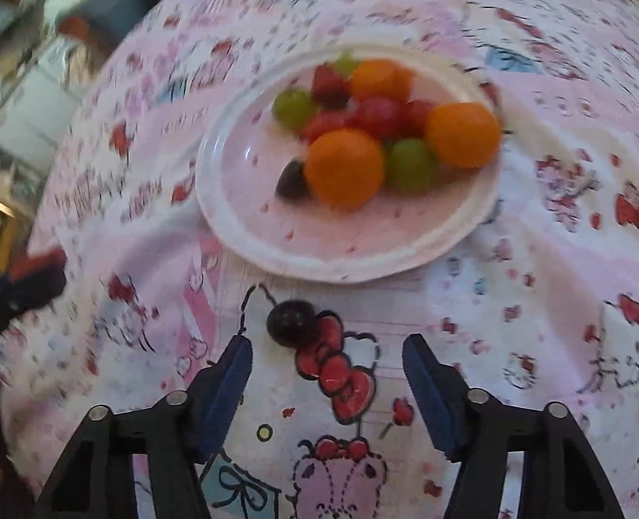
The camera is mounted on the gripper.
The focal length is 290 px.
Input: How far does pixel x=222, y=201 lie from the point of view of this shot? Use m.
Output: Approx. 0.172 m
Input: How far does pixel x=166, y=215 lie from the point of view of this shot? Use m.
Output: Approx. 0.185 m
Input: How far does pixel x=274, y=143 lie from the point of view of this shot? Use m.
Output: Approx. 0.200 m
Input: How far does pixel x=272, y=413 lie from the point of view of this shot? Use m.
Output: Approx. 0.131 m
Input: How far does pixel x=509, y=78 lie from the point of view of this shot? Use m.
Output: Approx. 0.151 m
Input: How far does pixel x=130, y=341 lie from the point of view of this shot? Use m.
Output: Approx. 0.168 m
